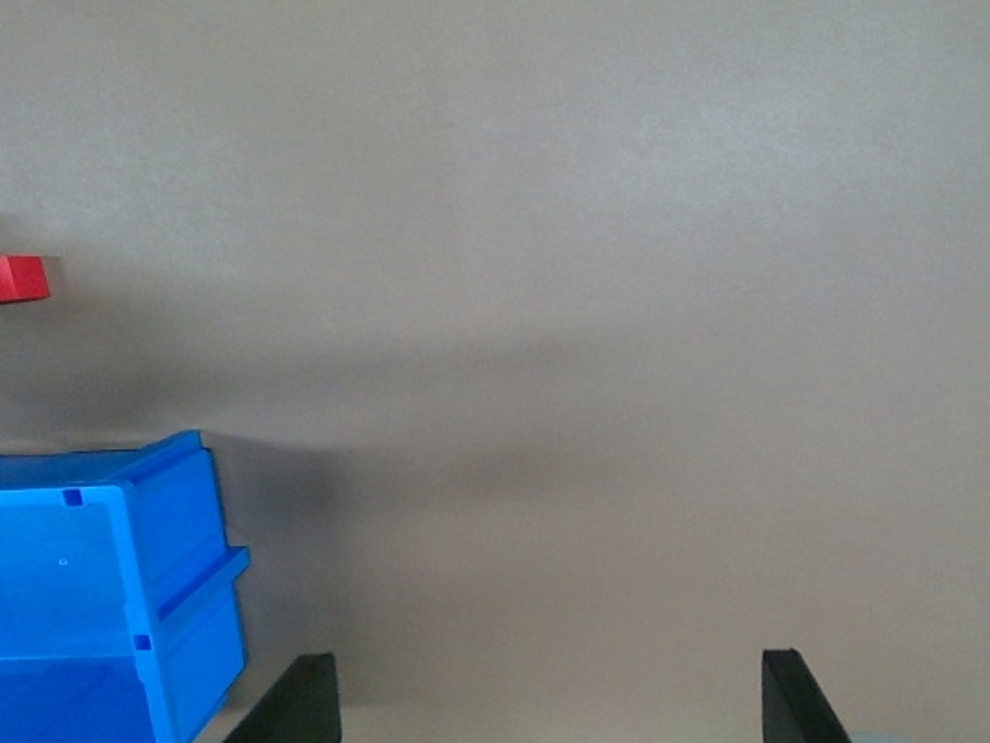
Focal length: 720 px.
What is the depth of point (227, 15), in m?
0.570
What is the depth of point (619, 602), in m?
0.686
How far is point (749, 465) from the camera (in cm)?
64.9
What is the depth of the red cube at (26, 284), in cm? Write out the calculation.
Physical size: about 4.0 cm
Endpoints: (26, 255), (26, 301)
Size in the image = 301 - 255 = 46 px
Depth = focal length * physical size / size in the image = 720 * 4.0 / 46 = 62.6 cm
